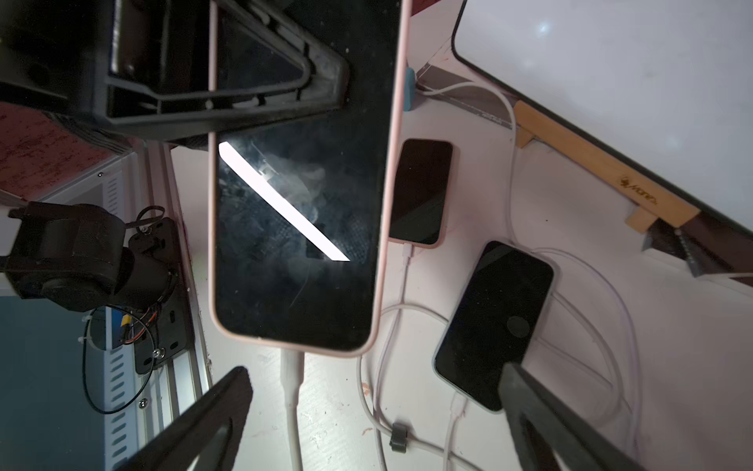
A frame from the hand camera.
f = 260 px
Depth-wise, along the approach, the wooden stand at (660, 203) lies in front of the fingers by 7 inches.
The gripper's remaining advance to be level with the phone at (506, 295) is 6 inches.
To be in line with the wooden stand at (660, 203), the fingertips should slide 11 inches right.
